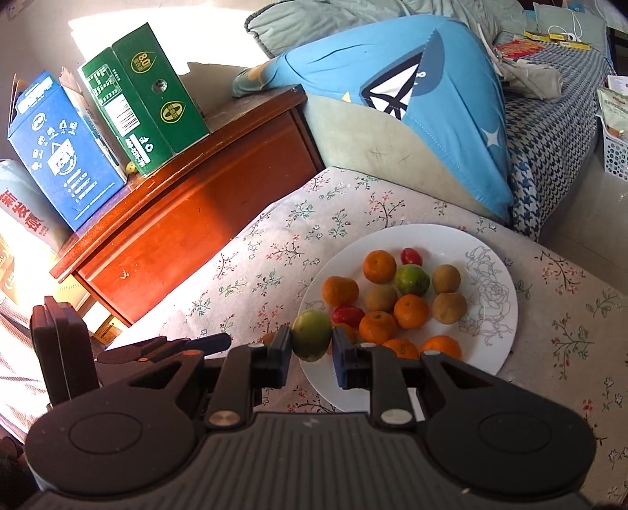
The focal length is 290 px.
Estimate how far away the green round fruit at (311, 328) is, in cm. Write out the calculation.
True span ≈ 2.4 cm
Edge pixels: (311, 308), (311, 361)
Span in the image = 361 − 308 = 53 px
Depth = focal length × true span / span in the image = 290 × 2.4 / 53 = 13.1 cm
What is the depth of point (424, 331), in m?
0.23
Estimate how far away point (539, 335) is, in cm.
17.9
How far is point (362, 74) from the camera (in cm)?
28.6
